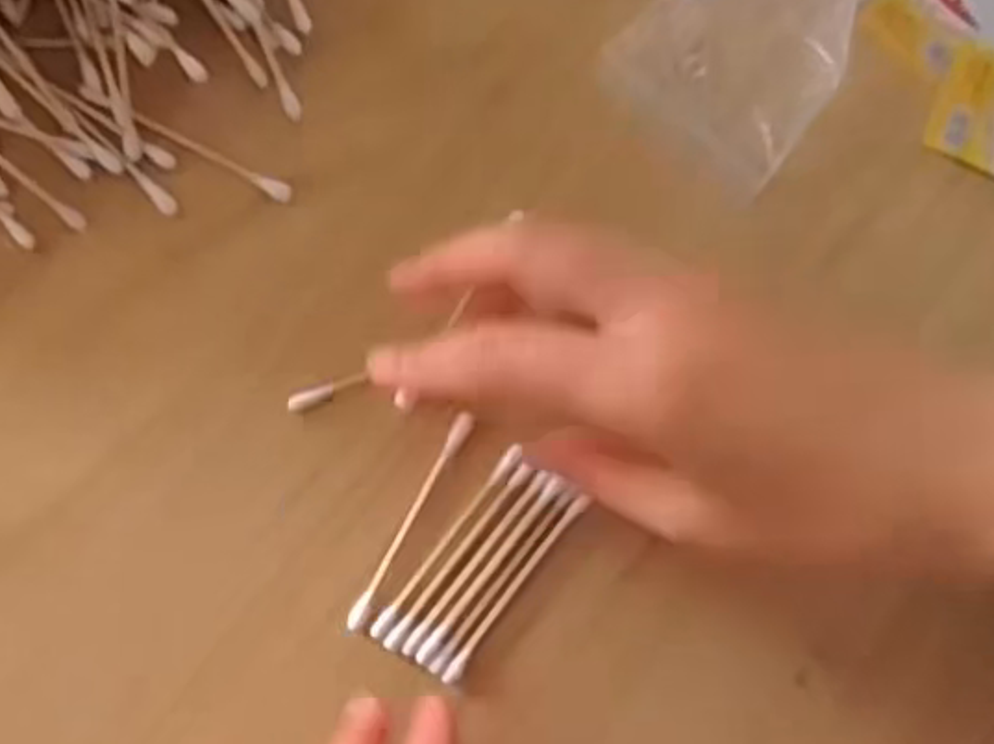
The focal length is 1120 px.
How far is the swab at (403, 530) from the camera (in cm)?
33.1
